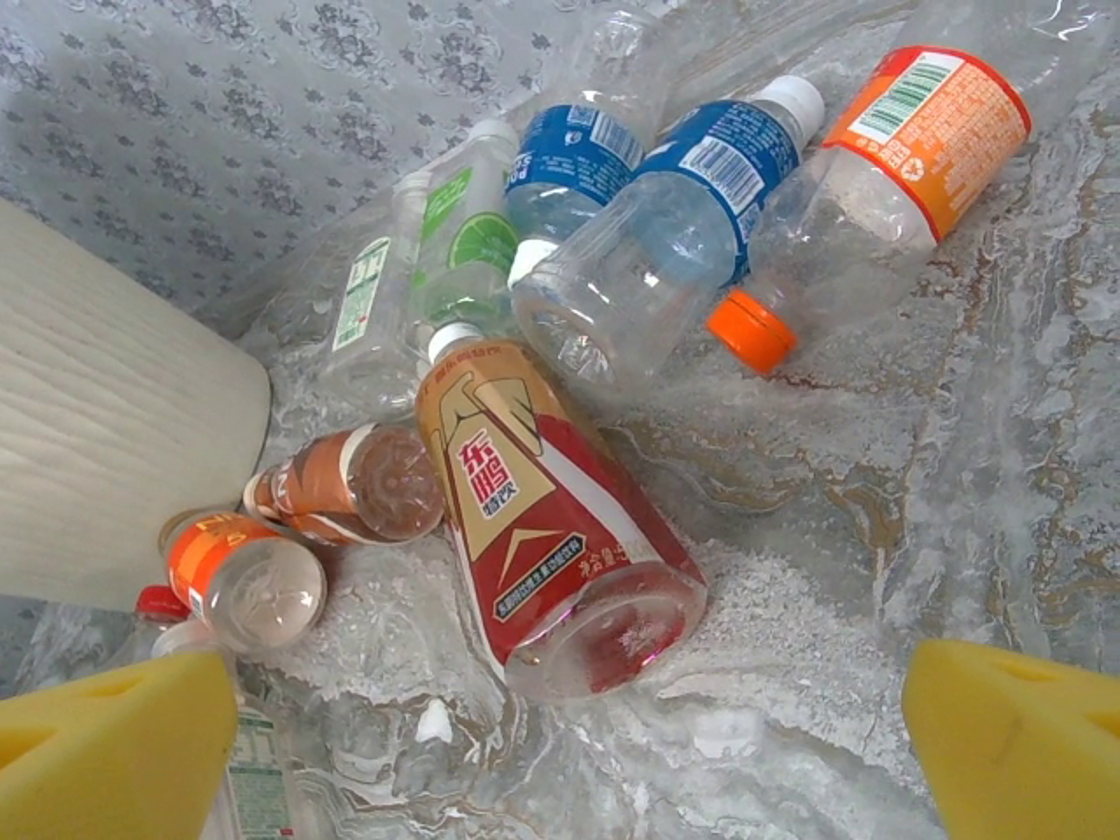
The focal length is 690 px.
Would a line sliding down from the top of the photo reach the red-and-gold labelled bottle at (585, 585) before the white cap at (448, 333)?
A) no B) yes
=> A
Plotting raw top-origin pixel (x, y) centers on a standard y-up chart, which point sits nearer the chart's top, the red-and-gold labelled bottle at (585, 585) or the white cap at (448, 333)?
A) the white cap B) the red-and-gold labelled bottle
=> B
